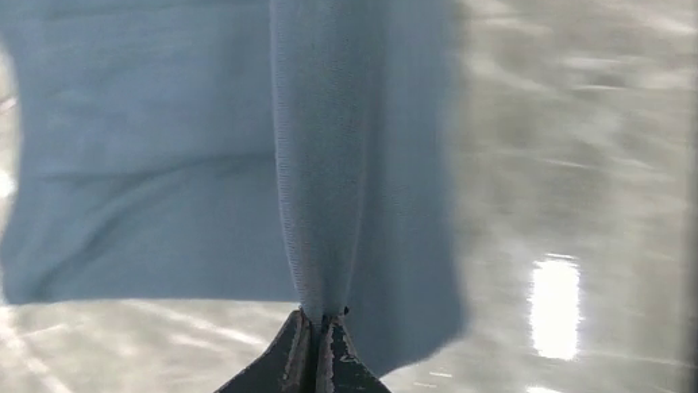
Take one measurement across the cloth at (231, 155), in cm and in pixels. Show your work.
True size ≈ 26.4 cm
Edge pixels: (20, 155), (442, 155)
Size in the image = 442 - 20 = 422 px
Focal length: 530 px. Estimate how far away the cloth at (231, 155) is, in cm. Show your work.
Distance = focal length · true size / size in the image = 530 · 26.4 / 422 = 33.2 cm
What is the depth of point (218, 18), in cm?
30.9
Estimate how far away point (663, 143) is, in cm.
27.5
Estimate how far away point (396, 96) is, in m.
0.286
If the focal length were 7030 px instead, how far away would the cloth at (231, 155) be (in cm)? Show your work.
Distance = focal length · true size / size in the image = 7030 · 26.4 / 422 = 439.8 cm
